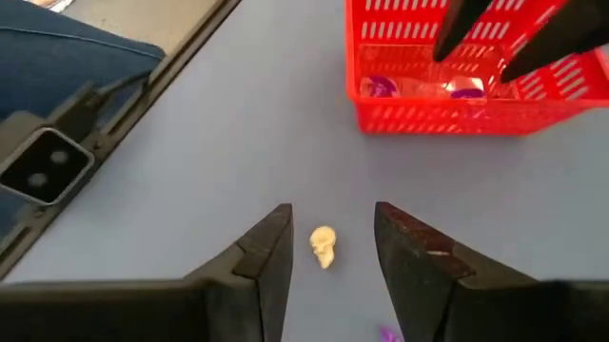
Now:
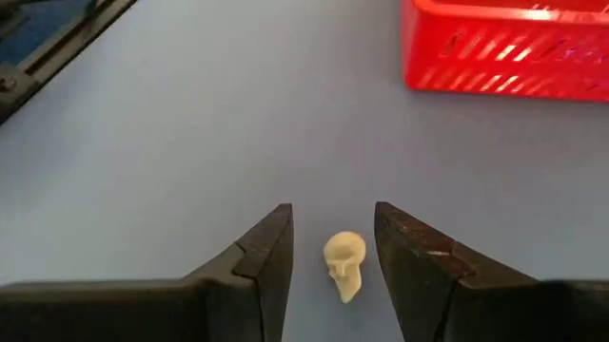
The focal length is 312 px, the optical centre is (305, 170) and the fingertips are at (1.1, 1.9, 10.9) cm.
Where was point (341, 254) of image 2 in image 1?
[321, 240]
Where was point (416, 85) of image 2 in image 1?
[365, 130]
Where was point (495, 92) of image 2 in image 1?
[418, 132]
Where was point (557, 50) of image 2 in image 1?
[449, 113]
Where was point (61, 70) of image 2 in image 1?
[130, 131]
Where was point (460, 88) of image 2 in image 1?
[394, 131]
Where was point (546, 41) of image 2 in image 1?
[436, 110]
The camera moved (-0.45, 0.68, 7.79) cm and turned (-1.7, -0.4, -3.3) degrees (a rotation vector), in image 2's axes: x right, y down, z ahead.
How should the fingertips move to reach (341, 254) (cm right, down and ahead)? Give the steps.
In image 1: (321, 240)
Lens distortion: small
Corrected for the turn = (321, 240) rotated by (1.7, 0.4, 3.3) degrees = (319, 231)
Shift in y = 231 - 254 = -23 px
Pixels from centre = 231 - 170 = 61 px
Depth = (focal length · move down - pixels from centre · move ahead) / shift = (312 · 0.68 - 61 · 7.79) / (-23) = (212.16 - 475.19) / (-23) = -263.03 / (-23) = 11.4 cm
Right of the camera = (x - centre x) · depth / focal length = (341 - 305) · 11.4 / 312 = 1.3 cm
Down from the camera = (y - centre y) · depth / focal length = (254 - 170) · 11.4 / 312 = 3.1 cm
Offset = (right, down, depth) - fingertips = (1.3, 3.1, 11.4) - (1.1, 1.9, 10.9) = (0.2, 1.2, 0.5) cm
Would closing now pinch that exact spot? maybe
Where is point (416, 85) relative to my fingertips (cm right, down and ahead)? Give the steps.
In image 1: (365, 130)
Lens distortion: small
Corrected for the turn = (365, 130) rotated by (1.7, 0.4, 3.3) degrees = (370, 124)
Shift in x = 370 - 416 = -46 px
Pixels from centre = 370 - 305 = 65 px
Depth = (focal length · move right - pixels from centre · move ahead) / shift = (312 · (-0.45) - 65 · 7.79) / (-46) = (-140.4 - 506.35) / (-46) = -646.75 / (-46) = 14.1 cm
Right of the camera = (x - centre x) · depth / focal length = (416 - 305) · 14.1 / 312 = 5.0 cm
Down from the camera = (y - centre y) · depth / focal length = (85 - 170) · 14.1 / 312 = -3.8 cm
Offset = (right, down, depth) - fingertips = (5.0, -3.8, 14.1) - (1.1, 1.9, 10.9) = (3.9, -5.7, 3.2) cm
Would closing now pinch that exact spot? no
